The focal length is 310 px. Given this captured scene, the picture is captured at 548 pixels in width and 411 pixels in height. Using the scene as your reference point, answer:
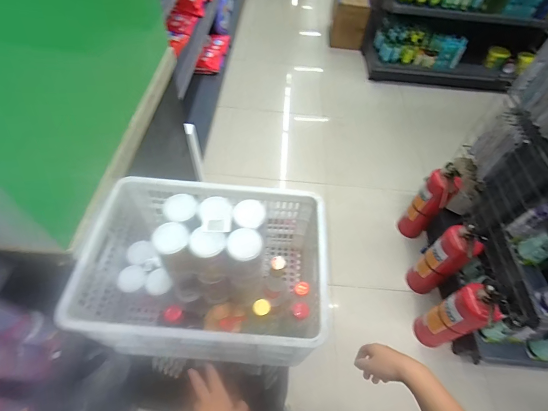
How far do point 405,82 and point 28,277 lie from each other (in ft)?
8.90

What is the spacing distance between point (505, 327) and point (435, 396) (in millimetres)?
871

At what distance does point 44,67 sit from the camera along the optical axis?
79.6cm

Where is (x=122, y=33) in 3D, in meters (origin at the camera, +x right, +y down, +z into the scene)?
(-0.451, -0.513, 0.927)

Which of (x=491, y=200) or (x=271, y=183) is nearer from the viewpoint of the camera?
(x=491, y=200)

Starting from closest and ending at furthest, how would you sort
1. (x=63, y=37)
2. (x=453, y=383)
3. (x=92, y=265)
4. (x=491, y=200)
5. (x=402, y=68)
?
(x=92, y=265) < (x=63, y=37) < (x=491, y=200) < (x=453, y=383) < (x=402, y=68)

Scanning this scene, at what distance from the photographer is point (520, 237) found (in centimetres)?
98.9

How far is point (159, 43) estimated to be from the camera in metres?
1.00

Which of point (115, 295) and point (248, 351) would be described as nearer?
point (248, 351)

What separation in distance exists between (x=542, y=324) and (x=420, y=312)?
0.47m

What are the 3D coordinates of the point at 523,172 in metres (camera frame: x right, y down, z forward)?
(0.760, -0.101, 0.945)

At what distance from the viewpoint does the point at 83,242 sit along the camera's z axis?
62.2 centimetres

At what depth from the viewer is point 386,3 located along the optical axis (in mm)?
2289

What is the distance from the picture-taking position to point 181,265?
0.58m

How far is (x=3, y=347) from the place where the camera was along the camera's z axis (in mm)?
582

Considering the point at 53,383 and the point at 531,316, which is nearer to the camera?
the point at 53,383

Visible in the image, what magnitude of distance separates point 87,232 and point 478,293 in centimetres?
112.2

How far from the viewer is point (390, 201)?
5.433 feet

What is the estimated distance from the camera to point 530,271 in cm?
92.9

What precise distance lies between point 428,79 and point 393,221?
1.46m

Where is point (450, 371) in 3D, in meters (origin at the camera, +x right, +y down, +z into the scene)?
(0.704, 0.662, 1.243)

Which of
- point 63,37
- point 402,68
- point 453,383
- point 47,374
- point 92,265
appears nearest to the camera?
point 92,265

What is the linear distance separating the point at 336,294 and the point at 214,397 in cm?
104.9
